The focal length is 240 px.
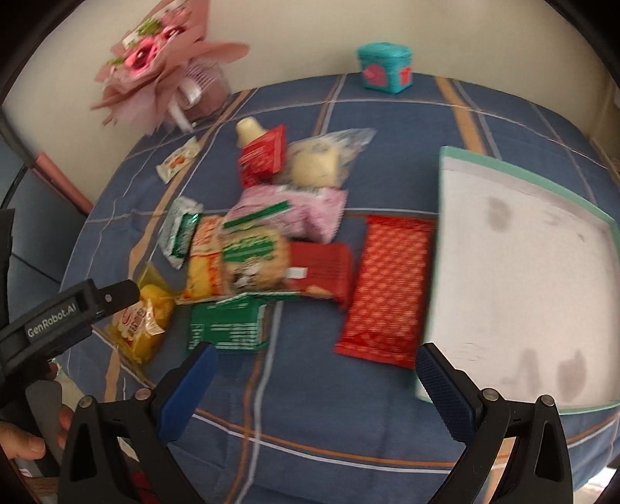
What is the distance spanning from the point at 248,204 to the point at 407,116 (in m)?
0.251

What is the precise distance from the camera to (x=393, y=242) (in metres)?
0.185

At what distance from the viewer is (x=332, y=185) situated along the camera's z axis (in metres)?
0.200

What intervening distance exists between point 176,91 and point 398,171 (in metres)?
0.380

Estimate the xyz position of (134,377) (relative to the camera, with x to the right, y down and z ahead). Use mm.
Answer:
(-201, 116, 192)

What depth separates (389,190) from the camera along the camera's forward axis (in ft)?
0.708

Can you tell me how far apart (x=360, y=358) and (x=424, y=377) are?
0.242 feet

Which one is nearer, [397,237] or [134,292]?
[134,292]

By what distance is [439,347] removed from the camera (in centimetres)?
15.1

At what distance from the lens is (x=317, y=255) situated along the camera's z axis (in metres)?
0.178

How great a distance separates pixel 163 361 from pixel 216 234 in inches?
5.47

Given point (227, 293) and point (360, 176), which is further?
point (360, 176)

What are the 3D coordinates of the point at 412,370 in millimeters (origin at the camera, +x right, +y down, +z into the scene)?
(70, 69, 149)

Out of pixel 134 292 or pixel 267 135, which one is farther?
pixel 267 135

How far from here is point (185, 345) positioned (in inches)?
7.71

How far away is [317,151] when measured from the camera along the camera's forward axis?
0.649 ft

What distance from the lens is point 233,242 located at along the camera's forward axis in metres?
0.174
